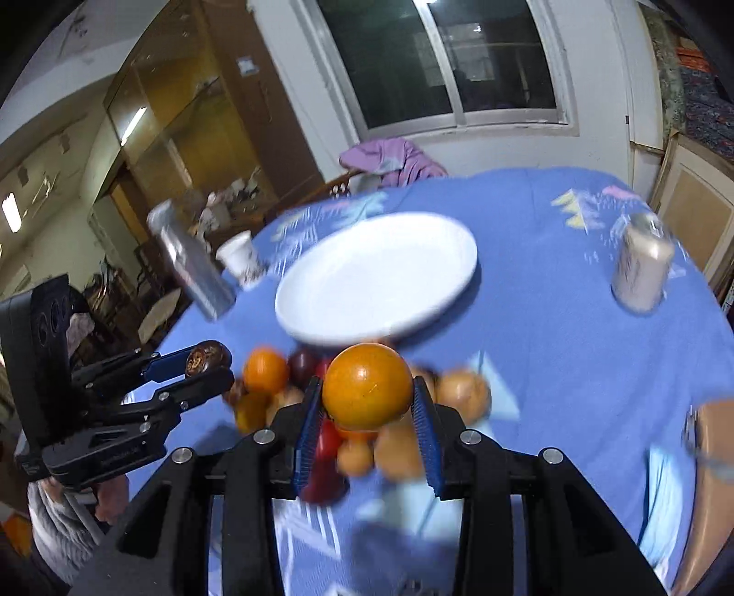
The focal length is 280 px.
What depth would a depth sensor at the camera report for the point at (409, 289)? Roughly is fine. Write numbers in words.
Thirty-two centimetres

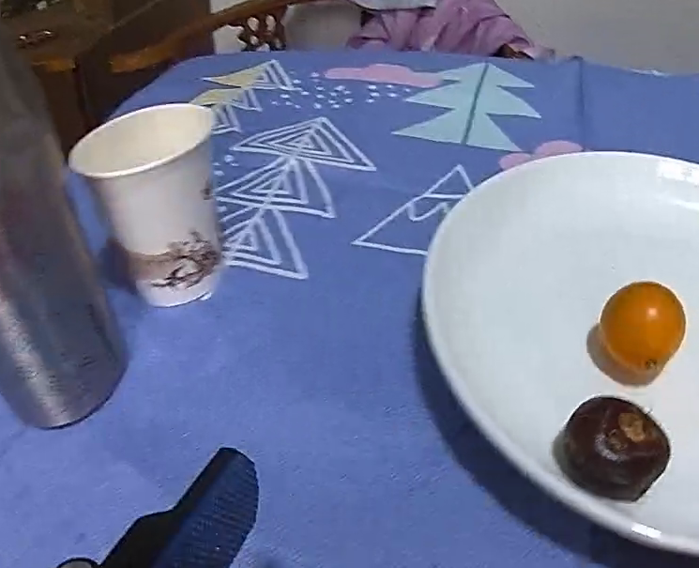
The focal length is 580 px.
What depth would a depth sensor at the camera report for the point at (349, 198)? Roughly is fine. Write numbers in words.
Thirty-five centimetres

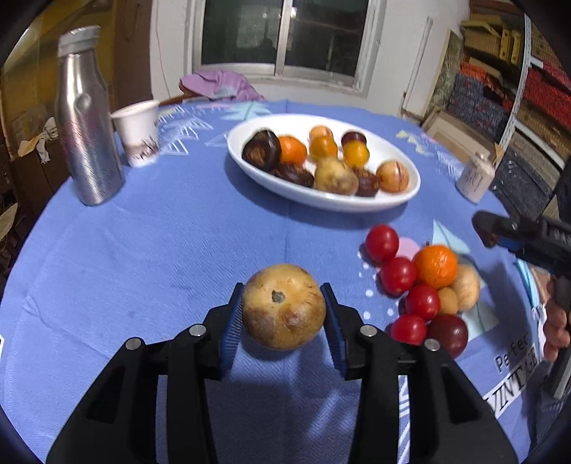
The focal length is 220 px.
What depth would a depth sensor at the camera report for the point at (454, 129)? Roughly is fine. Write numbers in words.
Ninety-five centimetres

